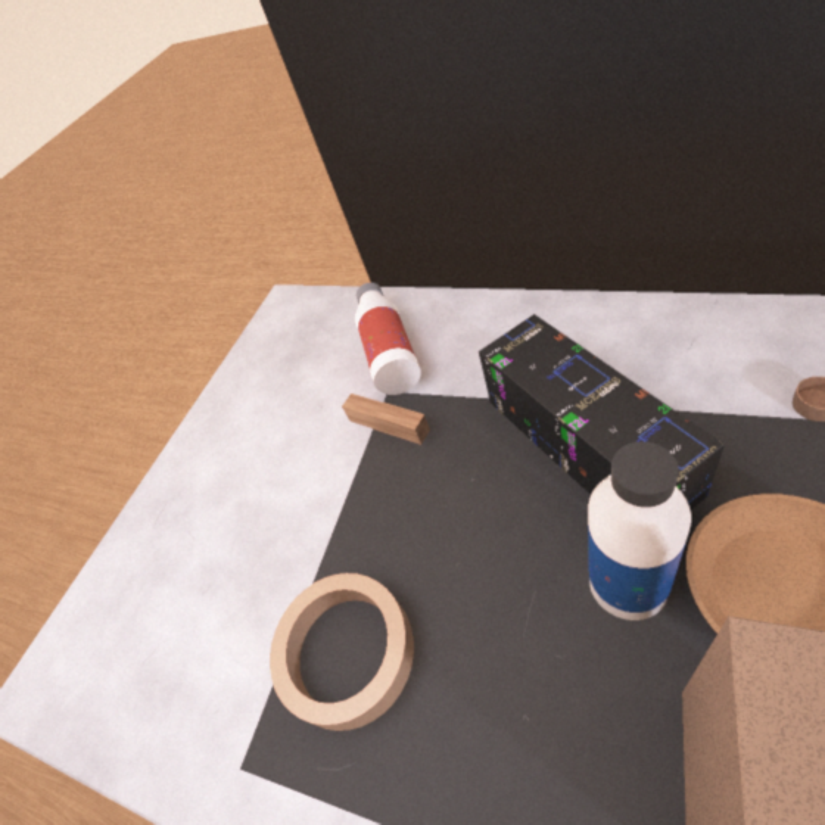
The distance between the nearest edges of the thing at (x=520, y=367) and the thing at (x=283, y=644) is 16.9 cm.
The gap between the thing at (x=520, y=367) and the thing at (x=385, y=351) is 7.2 cm.
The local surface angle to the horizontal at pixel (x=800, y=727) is 0°.
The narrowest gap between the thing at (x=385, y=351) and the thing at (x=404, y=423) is 1.5 cm.
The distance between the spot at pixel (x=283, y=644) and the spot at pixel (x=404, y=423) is 20.3 cm.
